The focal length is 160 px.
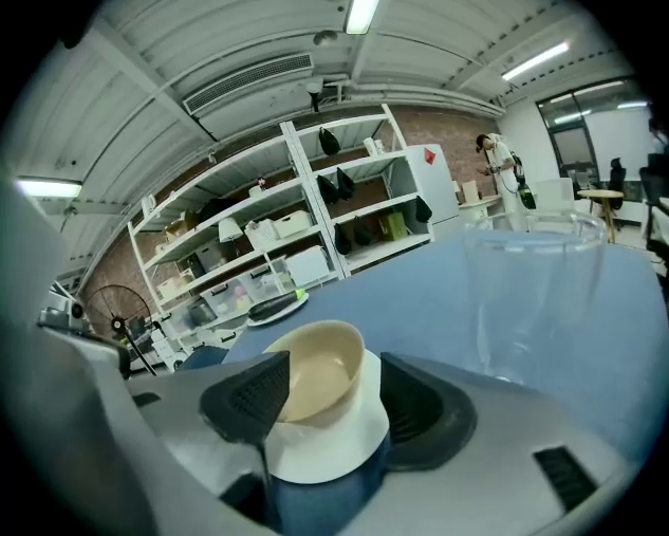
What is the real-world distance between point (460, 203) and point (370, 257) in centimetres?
206.8

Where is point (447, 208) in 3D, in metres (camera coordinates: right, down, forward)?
(1.213, -0.643, 1.450)

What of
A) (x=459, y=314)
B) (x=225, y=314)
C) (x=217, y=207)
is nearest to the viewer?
(x=459, y=314)

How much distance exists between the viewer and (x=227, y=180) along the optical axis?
1.313 metres

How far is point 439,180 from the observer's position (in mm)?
1378

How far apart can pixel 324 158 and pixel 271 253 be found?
4.311 ft

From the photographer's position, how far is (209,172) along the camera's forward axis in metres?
1.032

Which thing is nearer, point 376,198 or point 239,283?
point 239,283

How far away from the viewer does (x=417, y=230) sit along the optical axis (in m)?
1.610

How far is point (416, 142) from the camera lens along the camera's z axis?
1849mm

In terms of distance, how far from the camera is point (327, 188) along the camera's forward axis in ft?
3.915

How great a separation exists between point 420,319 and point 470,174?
334.3 centimetres

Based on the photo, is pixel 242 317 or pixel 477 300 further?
pixel 242 317

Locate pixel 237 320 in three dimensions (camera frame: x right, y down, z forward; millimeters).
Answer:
(-900, 485, 1300)

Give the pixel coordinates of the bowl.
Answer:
(315, 370)

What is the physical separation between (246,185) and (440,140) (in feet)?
9.600

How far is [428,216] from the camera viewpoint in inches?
51.79

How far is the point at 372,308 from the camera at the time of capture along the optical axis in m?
0.278
